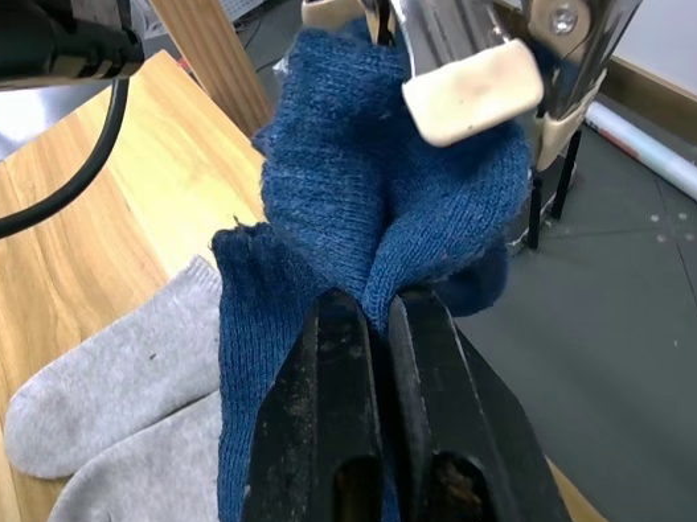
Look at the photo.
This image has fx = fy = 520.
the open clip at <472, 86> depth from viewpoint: 0.085 m
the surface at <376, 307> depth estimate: 0.091 m
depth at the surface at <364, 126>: 0.095 m
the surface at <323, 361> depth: 0.071 m
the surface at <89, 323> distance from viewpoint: 0.330 m
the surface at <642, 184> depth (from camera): 0.926 m
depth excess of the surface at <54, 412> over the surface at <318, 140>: 0.196 m
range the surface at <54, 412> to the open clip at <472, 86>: 0.304 m
